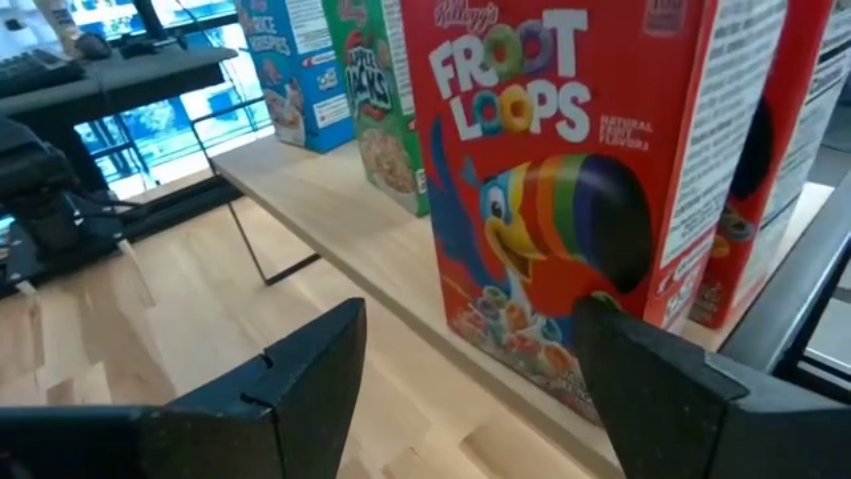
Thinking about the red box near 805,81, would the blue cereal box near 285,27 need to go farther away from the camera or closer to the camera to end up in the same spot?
Closer
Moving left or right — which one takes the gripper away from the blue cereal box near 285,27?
Right
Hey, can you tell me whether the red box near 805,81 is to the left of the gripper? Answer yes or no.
No
